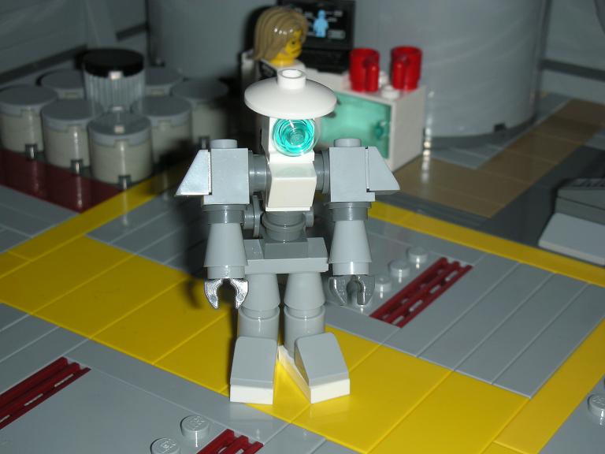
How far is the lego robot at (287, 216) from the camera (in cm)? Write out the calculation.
Edges: (259, 81), (342, 396)
Physical size ≈ 5.9 cm
Size in pixels = √((342 − 259)² + (396 − 81)²) = 326 px
Focal length ≈ 1270 px
Depth = focal length × physical size / size in pixels = 1270 × 5.9 / 326 = 23.0 cm
